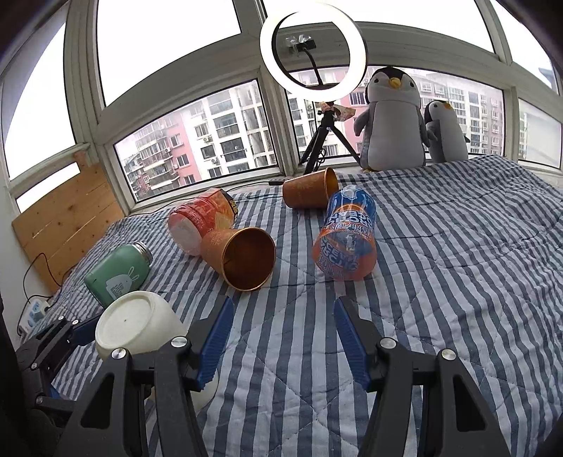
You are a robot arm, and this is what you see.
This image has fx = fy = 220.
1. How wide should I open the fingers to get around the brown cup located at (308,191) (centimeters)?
5.6
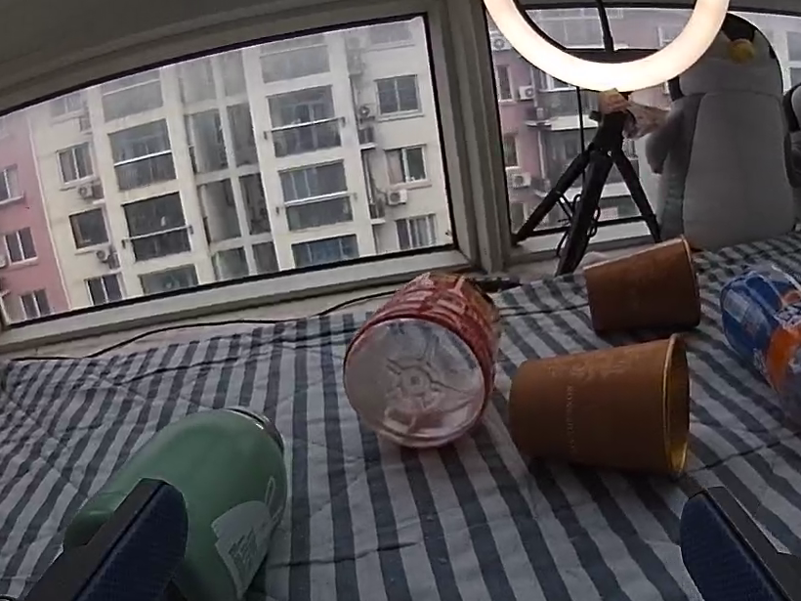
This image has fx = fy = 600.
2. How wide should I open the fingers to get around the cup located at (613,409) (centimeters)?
5.6
